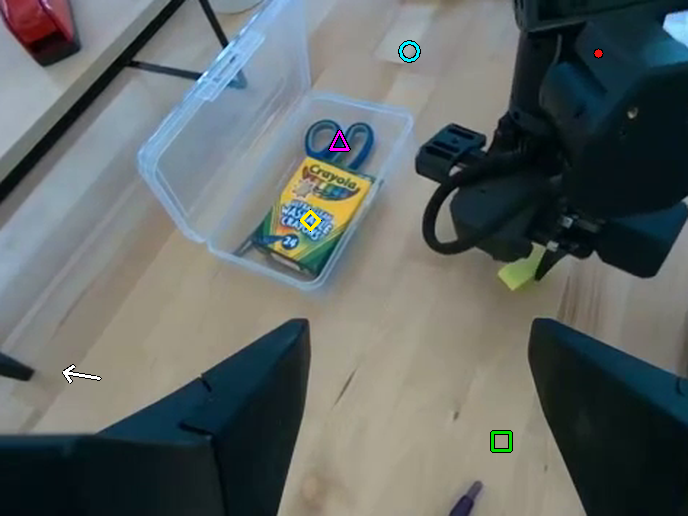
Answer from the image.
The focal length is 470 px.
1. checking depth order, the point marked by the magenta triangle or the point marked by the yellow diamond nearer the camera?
the point marked by the yellow diamond
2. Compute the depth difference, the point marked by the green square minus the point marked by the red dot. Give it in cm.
roughly 14.0 centimetres
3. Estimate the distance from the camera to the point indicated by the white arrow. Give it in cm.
roughly 44.5 centimetres
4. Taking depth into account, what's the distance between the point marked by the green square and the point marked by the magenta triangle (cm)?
roughly 33.7 centimetres
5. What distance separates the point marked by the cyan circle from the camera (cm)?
roughly 57.0 centimetres
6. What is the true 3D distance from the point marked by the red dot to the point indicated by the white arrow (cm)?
roughly 48.3 centimetres
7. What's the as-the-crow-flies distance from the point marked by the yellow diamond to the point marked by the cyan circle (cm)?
roughly 27.7 centimetres
